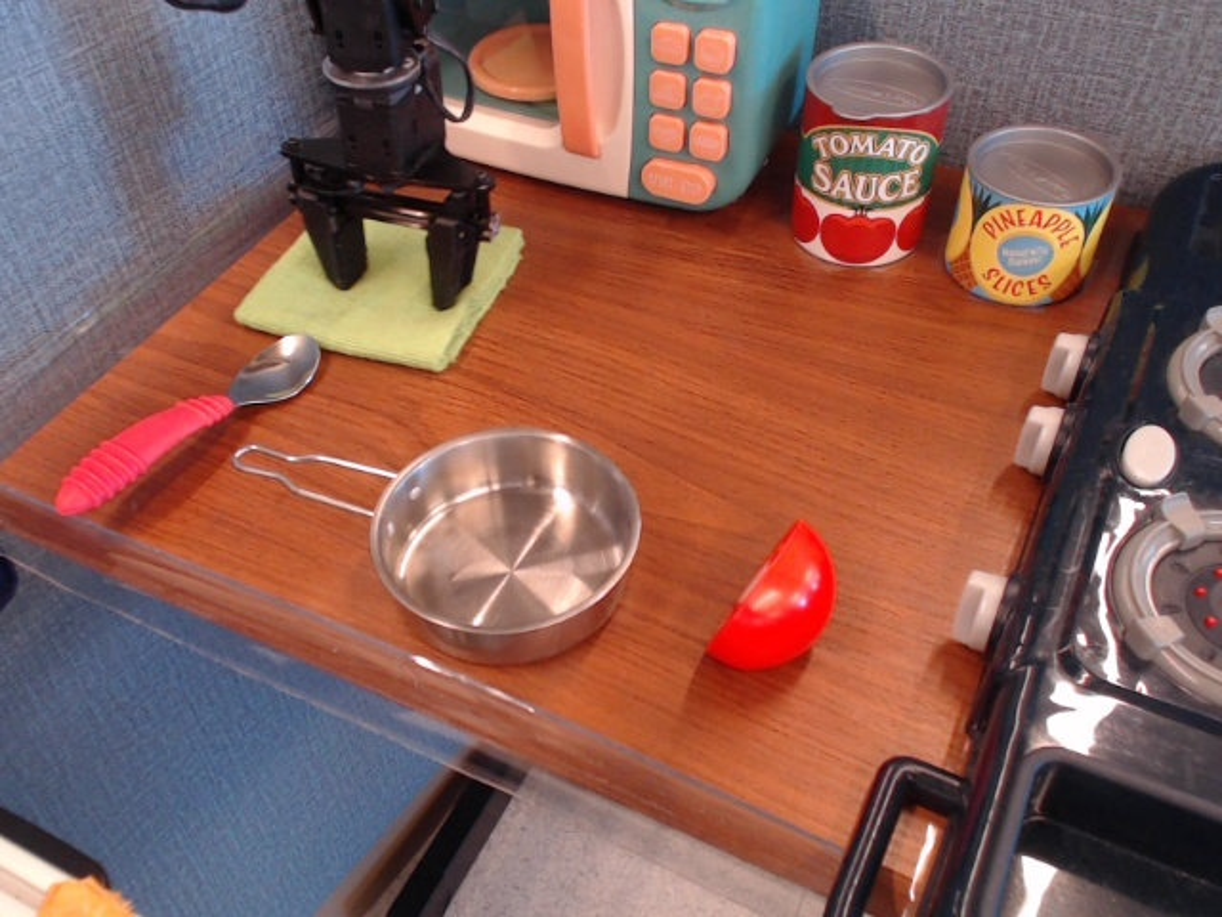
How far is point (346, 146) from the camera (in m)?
0.500
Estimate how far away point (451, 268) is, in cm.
52.2
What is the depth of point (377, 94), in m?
0.478
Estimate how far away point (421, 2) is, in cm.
47.1
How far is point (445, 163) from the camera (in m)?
0.511
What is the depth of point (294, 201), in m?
0.539
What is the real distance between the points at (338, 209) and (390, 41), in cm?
9.4
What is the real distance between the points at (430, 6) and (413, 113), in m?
0.044
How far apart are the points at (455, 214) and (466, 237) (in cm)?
1.5
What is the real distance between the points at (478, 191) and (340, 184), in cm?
7.3
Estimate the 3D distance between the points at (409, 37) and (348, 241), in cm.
11.0
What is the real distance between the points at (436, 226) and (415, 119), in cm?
4.6
